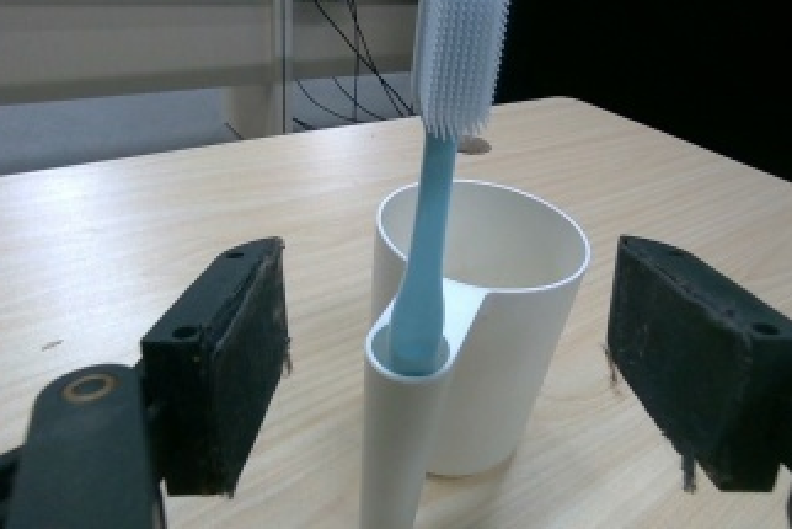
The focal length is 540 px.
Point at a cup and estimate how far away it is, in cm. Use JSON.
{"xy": [500, 333], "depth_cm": 16.5}
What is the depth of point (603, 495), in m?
0.212
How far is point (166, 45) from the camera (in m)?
1.402
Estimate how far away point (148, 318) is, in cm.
26.9
